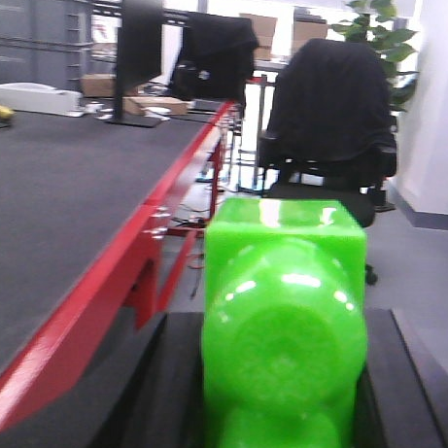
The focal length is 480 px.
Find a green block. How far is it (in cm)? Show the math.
Position in the image: (284, 340)
Opposite edges: (203, 328), (364, 328)
Span in pixels = 364 - 203 = 161 px
Actual span ~ 2.9 cm
Distance = focal length * actual span / span in pixels = 480 * 2.9 / 161 = 8.6 cm
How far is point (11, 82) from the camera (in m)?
2.170
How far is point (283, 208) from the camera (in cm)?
11.1
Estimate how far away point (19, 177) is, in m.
1.098
